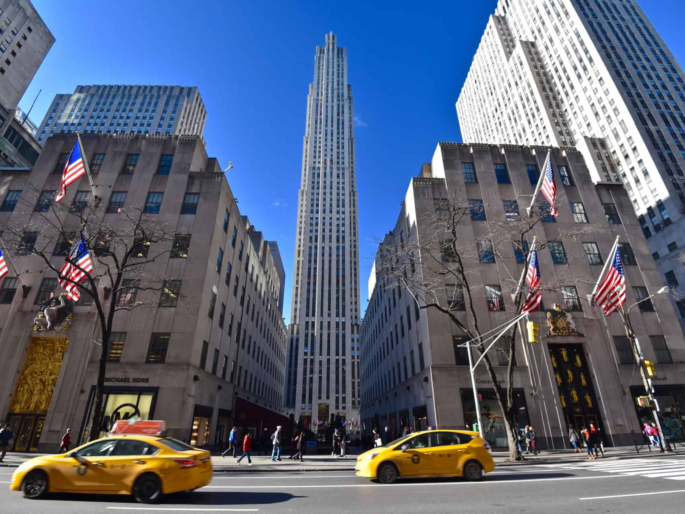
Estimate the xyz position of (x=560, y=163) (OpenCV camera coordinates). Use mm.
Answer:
(23336, -9970, 37220)

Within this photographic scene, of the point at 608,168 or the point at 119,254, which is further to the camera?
the point at 608,168

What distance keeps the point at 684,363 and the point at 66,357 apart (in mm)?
49863

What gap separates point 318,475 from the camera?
1521 centimetres

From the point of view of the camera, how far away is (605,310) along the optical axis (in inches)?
960

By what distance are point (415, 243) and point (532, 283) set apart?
9.06m

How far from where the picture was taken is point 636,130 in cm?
7028

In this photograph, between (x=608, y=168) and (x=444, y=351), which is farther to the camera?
(x=608, y=168)

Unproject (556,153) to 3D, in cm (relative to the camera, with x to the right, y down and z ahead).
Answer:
(2327, -1134, 3794)

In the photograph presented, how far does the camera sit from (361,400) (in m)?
74.7

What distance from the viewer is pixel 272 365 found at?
63.7 metres

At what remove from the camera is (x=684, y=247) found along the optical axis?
50.1m

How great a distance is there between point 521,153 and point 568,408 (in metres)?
24.6

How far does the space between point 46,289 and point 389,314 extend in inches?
1401

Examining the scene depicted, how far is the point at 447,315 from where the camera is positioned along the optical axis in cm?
2922

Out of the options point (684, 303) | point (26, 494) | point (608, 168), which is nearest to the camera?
point (26, 494)

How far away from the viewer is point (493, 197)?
1343 inches

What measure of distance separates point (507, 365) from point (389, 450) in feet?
65.9

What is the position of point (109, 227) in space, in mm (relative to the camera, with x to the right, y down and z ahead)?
(-20854, -2690, 30890)

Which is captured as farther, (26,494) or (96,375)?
(96,375)

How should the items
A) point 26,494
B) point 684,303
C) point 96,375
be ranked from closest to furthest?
point 26,494 → point 96,375 → point 684,303

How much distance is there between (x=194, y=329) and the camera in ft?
91.7

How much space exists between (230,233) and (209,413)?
17410 millimetres
